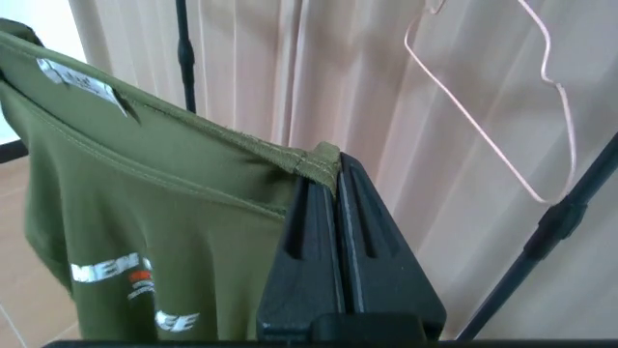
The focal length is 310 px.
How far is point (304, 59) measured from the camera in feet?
2.495

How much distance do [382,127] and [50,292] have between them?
45.58 inches

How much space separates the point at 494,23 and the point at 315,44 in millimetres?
363

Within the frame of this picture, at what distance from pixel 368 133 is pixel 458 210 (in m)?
0.293

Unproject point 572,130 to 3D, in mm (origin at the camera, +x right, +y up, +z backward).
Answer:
(491, 83, -578)

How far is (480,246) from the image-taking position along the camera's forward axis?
800 millimetres

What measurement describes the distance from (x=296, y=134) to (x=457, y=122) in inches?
16.23

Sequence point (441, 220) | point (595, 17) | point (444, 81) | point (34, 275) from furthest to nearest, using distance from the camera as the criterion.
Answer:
point (34, 275) > point (441, 220) > point (444, 81) > point (595, 17)

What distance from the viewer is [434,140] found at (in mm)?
721

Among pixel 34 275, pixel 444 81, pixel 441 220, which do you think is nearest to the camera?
pixel 444 81

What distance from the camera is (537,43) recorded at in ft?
1.787

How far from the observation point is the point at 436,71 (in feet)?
2.113

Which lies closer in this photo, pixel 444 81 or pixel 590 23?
pixel 590 23

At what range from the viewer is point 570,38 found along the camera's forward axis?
521mm

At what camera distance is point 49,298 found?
0.991m

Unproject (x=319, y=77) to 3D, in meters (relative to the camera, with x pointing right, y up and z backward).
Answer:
(0.027, 0.239, -0.773)

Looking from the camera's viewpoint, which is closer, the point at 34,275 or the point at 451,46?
the point at 451,46

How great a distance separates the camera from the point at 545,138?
2.001 ft

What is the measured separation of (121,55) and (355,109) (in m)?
0.918

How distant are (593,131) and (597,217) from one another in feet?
0.627

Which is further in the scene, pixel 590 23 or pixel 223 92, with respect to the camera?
pixel 223 92

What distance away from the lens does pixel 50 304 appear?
0.975 m

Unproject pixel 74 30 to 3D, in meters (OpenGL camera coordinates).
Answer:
(-0.895, 0.554, -1.187)
